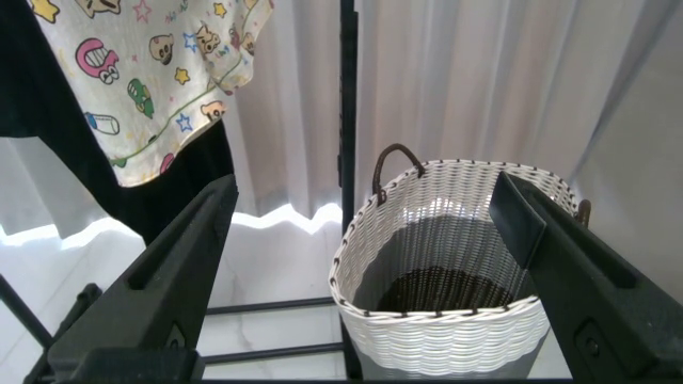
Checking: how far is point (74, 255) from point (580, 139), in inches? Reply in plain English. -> Around 70.3 inches.
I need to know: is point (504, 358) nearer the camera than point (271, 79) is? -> Yes.
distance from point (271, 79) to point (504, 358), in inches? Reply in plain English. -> About 34.9 inches, straight-line.
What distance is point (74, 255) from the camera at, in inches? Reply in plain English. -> Point (74, 255) sits about 41.7 inches away.
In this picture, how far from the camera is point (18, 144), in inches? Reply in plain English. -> That's 41.1 inches.
